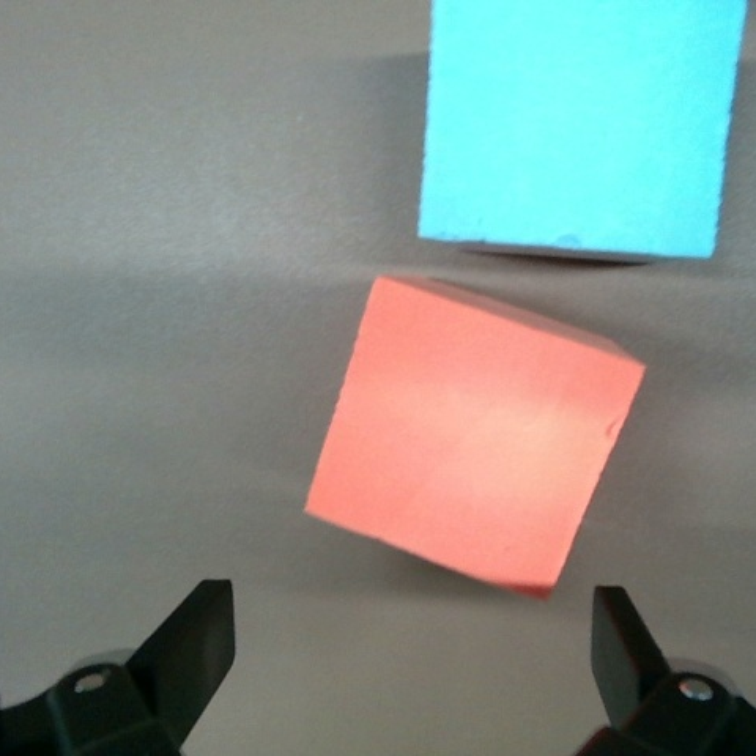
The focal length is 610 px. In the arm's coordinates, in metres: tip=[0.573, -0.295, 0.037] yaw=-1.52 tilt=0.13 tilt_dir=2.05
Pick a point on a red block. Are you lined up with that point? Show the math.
Red block: pixel (478, 454)
Spot straight below the gripper: (437, 549)
Gap right in the image: about 0.019 m
Gap up in the image: about 0.049 m
Image right, in the arm's axes = (cos(yaw), sin(yaw)) = (cos(-1.52), sin(-1.52)) = (0.051, -0.999)
Image up, in the arm's axes = (-sin(yaw), cos(yaw)) = (0.999, 0.051)
Move = gap right * image right + gap up * image up = 0.019 * (0.051, -0.999) + 0.049 * (0.999, 0.051) = (0.050, -0.016) m
New position = tip + move = (0.573, -0.295) + (0.050, -0.016) = (0.623, -0.311) m
Distance to move = sqrt(0.050^2 + (-0.016)^2) = 0.052 m
Lined up (within 0.02 m)? 0.052 >= 0.02, so no
